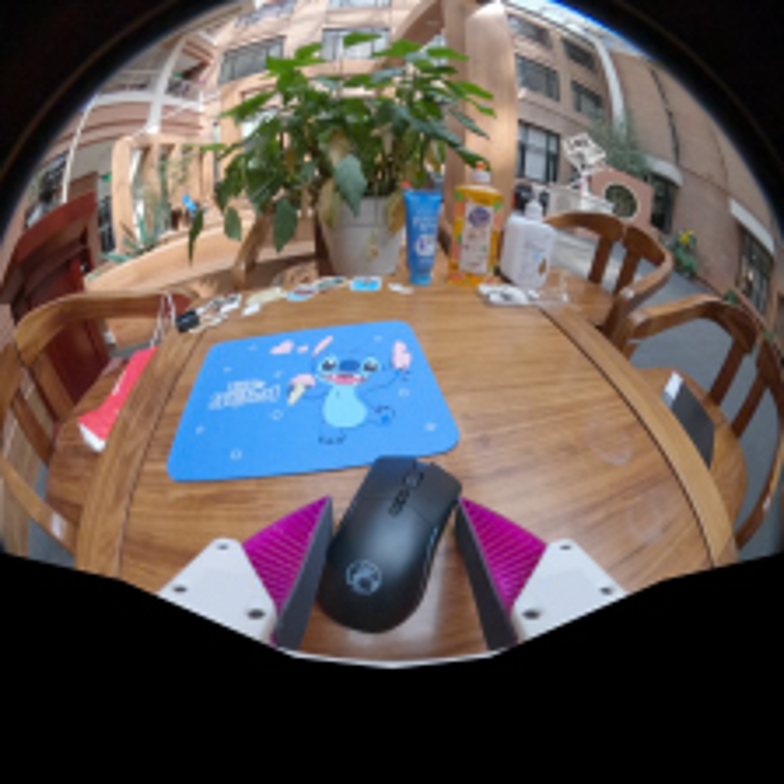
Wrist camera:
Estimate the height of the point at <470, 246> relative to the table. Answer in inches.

approximately 2.7 in

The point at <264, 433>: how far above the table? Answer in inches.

approximately 0.0 in

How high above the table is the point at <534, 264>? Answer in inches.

approximately 1.9 in

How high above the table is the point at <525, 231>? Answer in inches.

approximately 4.2 in

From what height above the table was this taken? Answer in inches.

approximately 7.6 in

